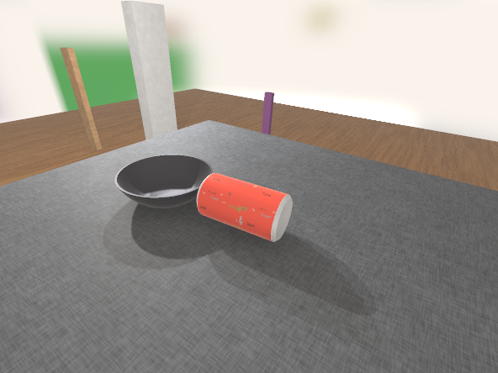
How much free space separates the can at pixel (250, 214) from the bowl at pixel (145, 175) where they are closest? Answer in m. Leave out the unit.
0.009
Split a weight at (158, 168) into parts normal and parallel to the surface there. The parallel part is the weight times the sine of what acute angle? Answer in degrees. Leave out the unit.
54
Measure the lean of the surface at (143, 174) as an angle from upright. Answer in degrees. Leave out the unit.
38
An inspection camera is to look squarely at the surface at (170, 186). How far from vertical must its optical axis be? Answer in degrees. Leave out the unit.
2
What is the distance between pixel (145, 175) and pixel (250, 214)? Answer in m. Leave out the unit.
0.233
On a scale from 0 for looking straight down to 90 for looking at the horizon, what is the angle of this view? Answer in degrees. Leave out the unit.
60
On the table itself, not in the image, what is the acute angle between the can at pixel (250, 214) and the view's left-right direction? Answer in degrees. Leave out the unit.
28
